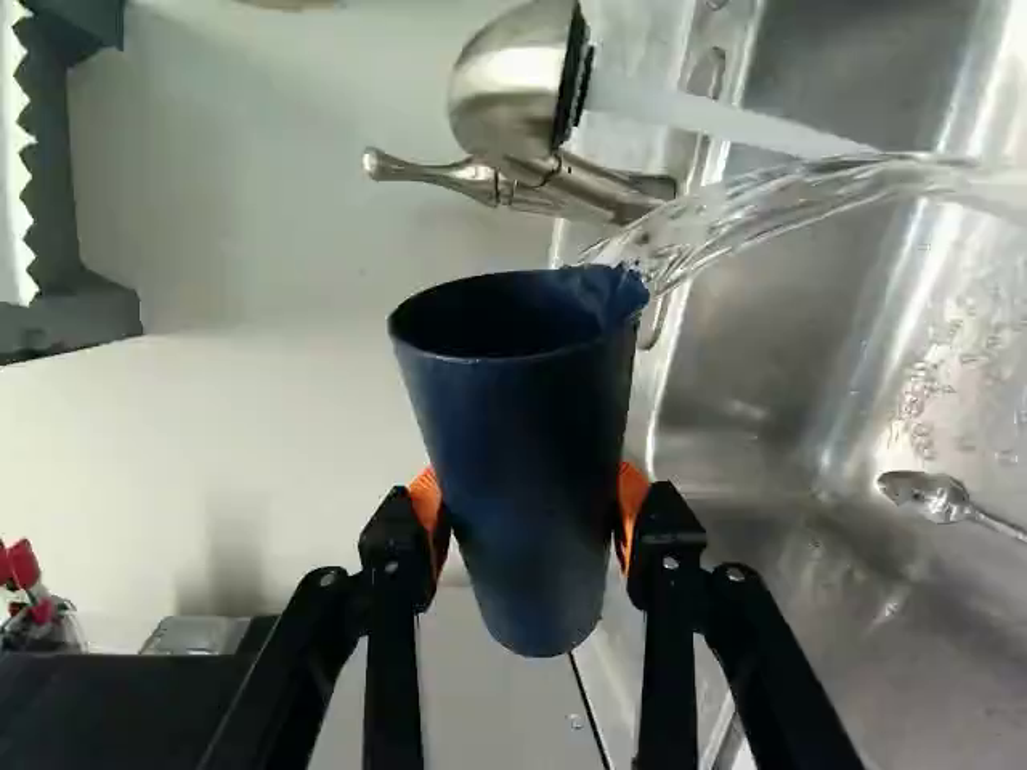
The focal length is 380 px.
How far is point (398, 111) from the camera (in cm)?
38.6
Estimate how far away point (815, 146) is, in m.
0.145
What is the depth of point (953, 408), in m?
0.292
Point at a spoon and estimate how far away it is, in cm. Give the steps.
Location: (923, 494)
Edge pixels: (949, 523), (958, 480)
Apparent span = √((958 − 949)² + (523 − 480)²) = 44 px
True span ≈ 3.4 cm
Depth = focal length × true span / apparent span = 380 × 3.4 / 44 = 29.4 cm
